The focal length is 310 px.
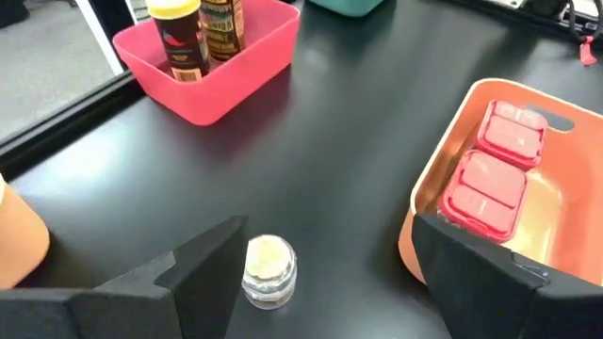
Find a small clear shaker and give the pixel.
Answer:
[268, 271]

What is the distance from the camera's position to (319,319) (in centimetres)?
23.2

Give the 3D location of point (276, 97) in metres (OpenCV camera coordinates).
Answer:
(-0.034, -0.092, 0.376)

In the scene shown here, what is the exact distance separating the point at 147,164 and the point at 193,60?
0.121 metres

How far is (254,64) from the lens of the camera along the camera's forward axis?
343 mm

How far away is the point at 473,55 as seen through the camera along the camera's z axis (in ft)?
1.475

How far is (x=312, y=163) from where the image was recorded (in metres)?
0.319

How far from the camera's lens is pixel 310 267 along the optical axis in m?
0.255

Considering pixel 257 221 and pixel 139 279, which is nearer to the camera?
pixel 139 279

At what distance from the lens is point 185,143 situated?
0.327m

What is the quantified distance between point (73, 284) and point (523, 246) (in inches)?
15.02

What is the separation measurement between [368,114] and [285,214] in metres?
0.167

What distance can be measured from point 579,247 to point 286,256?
238 mm

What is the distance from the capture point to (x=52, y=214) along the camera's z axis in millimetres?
272

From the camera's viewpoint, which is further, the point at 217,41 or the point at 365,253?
the point at 217,41

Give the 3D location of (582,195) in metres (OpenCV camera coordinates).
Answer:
(0.258, 0.021, 0.280)

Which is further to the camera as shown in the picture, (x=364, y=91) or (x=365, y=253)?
(x=364, y=91)

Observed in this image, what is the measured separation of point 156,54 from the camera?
0.357m
